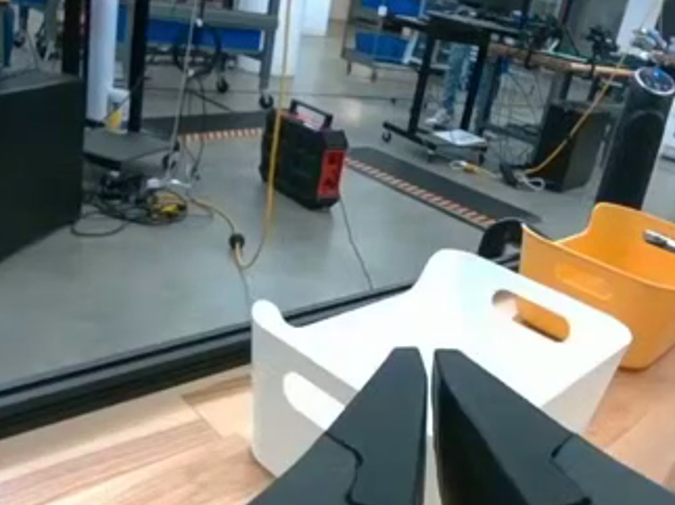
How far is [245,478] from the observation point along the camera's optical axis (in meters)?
0.334

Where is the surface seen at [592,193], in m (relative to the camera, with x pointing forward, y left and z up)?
(4.506, -1.727, 0.403)

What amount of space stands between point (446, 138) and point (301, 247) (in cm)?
213.3

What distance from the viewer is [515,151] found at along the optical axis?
15.842 ft

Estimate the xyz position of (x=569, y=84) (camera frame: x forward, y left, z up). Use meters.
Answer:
(4.629, -1.611, 1.167)

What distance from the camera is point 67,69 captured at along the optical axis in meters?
3.090

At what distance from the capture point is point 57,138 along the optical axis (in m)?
2.462

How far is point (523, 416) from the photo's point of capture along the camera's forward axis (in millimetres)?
78

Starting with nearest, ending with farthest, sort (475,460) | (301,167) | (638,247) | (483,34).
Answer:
(475,460)
(638,247)
(301,167)
(483,34)

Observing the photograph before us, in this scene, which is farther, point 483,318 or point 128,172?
point 128,172

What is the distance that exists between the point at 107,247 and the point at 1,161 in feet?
1.666

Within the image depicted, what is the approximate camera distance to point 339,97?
18.132 ft

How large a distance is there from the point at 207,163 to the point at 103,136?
1.876 feet

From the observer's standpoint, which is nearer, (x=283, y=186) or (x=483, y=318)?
(x=483, y=318)

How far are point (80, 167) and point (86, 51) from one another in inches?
29.62

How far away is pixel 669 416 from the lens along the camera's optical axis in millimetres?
462

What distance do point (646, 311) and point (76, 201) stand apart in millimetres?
2554

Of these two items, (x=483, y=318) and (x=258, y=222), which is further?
(x=258, y=222)

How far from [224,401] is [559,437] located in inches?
13.25

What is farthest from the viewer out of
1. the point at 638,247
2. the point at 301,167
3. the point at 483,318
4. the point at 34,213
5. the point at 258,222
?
the point at 301,167

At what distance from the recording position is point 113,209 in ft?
9.472

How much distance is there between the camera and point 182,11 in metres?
3.497

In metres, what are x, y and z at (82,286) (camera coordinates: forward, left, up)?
(2.258, 0.835, -0.114)
